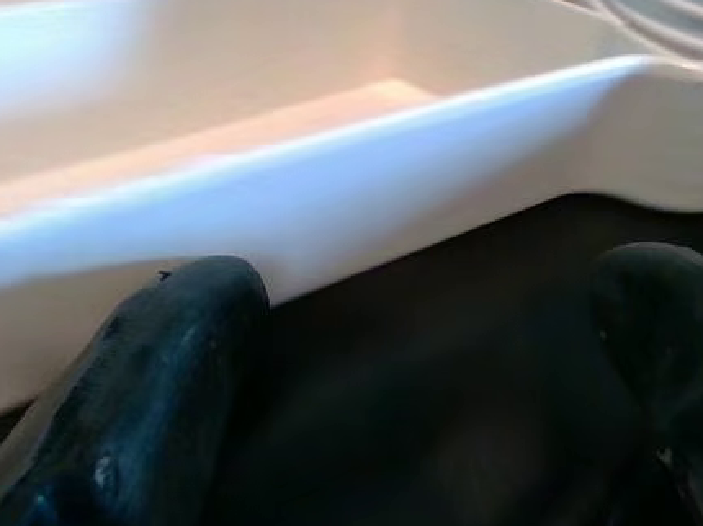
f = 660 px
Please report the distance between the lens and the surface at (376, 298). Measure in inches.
4.7 inches.
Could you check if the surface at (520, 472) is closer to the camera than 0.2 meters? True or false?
True.
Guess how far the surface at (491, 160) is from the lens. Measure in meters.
0.118 meters.
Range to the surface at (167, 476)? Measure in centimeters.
6.7 centimeters.
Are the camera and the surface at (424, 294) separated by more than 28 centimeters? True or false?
False.
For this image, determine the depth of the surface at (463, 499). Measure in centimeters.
9.3 centimeters.
